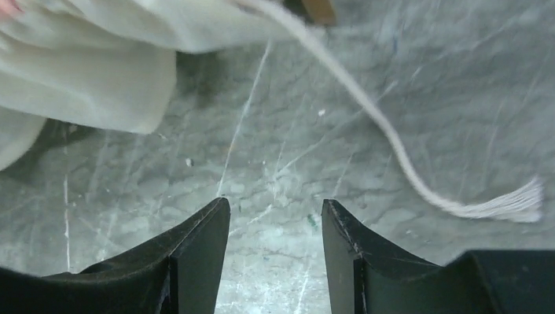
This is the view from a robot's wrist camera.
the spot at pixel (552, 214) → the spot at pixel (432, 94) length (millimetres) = 86
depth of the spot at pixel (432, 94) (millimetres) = 187
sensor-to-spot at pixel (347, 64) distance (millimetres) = 204
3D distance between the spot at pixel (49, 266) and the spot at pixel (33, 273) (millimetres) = 21
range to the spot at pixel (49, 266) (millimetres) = 282
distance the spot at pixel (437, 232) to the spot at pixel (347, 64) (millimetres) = 110
